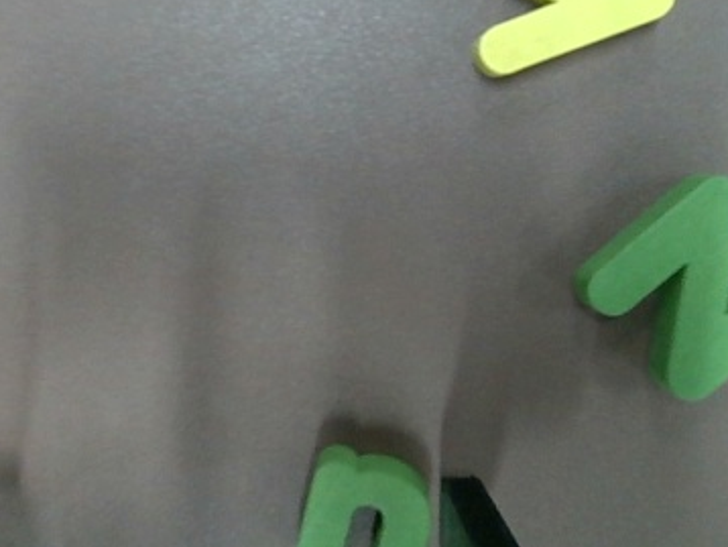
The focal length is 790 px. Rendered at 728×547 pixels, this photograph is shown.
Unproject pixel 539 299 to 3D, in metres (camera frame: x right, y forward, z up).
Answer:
(0.032, 0.151, -0.005)

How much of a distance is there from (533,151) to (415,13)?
33 mm

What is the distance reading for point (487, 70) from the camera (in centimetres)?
13.9

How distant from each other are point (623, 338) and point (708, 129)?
0.133ft

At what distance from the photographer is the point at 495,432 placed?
155 mm

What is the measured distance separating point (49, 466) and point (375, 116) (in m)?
0.09

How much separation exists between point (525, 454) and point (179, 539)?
0.07 meters

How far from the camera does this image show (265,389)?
0.501ft

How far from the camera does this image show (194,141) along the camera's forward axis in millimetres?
144

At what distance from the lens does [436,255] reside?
149mm

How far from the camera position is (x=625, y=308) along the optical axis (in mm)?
145

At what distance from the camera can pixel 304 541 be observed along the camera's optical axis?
0.495 feet

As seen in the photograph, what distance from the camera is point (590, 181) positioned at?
0.15 m

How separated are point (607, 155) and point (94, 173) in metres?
0.10

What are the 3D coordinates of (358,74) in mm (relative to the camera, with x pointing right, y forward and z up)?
(-1, 143, 37)

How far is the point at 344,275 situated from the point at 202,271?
2.7 centimetres

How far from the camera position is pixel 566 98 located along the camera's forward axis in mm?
145

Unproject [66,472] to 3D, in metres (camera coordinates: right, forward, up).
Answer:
(-0.060, 0.155, -0.040)
